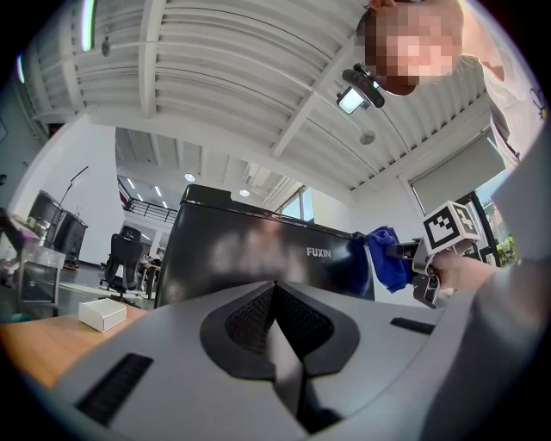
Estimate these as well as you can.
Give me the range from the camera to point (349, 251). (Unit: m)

0.232 m

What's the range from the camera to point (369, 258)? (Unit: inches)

10.5 in

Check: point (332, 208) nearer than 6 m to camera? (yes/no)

Yes

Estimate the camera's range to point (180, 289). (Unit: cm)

10.9 cm

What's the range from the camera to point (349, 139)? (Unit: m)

1.591 m

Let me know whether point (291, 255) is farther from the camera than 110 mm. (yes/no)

Yes

